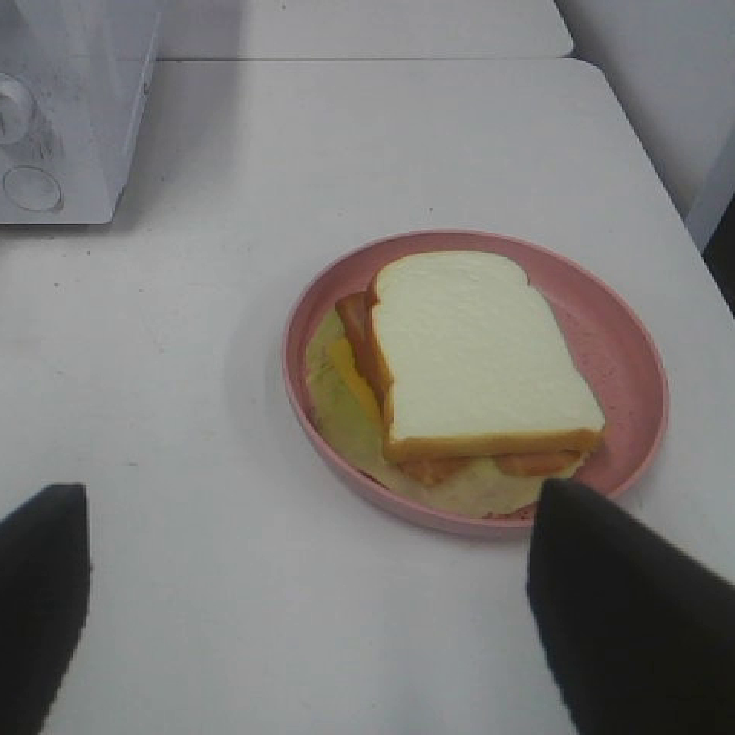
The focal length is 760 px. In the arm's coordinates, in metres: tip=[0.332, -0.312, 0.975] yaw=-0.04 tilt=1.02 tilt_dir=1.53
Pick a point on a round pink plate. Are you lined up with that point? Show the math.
Round pink plate: at (623, 356)
Going straight down, the gripper lands: below the image
Error right in the image ≈ 0.191 m
Error up in the image ≈ 0.212 m
Image right, in the arm's axes = (cos(yaw), sin(yaw)) = (cos(-0.04), sin(-0.04)) = (0.999, -0.040)
Image up, in the arm's axes = (-sin(yaw), cos(yaw)) = (0.040, 0.999)
Move = error right × image right + error up × image up = 0.191 × (0.999, -0.040) + 0.212 × (0.040, 0.999) = (0.199, 0.204) m
New position = tip + move = (0.332, -0.312) + (0.199, 0.204) = (0.531, -0.108) m
Length of the move = √(0.199² + 0.204²) = 0.285 m
Lined up (within 0.02 m)? 0.285 ≥ 0.02, so no
